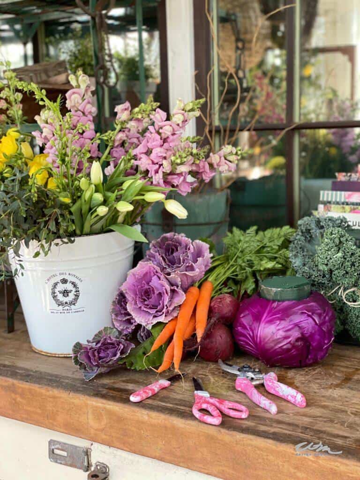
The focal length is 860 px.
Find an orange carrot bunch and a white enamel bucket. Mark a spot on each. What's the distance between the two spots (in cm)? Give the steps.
Orange carrot bunch: at (185, 324), depth ≈ 168.9 cm
White enamel bucket: at (71, 289), depth ≈ 170.5 cm
Offset in the image plane ≈ 23.5 cm
Depth offset = 170.5 − 168.9 = 1.6 cm
Distance = √(offset in the image plane² + depth offset²) = √(23.5² + 1.6²) = 23.6 cm
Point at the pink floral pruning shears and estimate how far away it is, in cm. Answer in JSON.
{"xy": [268, 384], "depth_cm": 157.6}
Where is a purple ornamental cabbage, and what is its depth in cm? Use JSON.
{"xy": [286, 330], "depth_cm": 163.2}
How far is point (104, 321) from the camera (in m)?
1.761
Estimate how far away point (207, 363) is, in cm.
171.9
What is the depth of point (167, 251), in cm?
178.1
